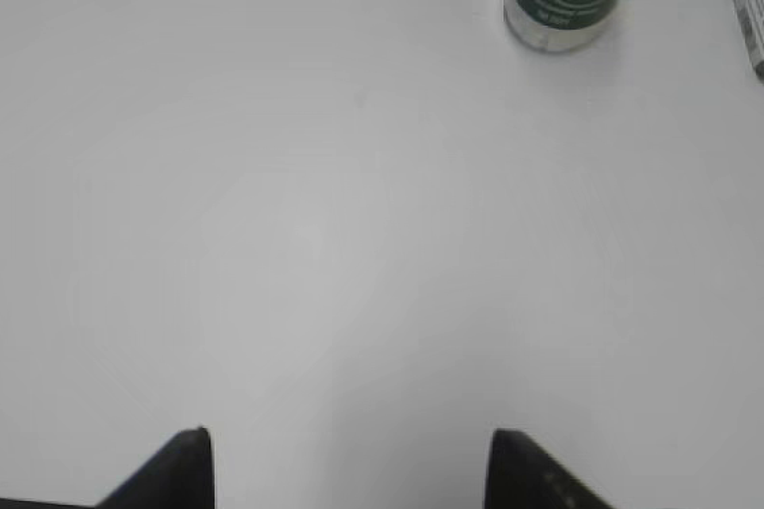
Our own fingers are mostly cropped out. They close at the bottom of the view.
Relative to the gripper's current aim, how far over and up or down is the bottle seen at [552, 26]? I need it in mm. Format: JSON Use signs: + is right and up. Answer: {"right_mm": 112, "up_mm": 85}
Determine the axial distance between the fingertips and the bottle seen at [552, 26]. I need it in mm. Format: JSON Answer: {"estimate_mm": 284}
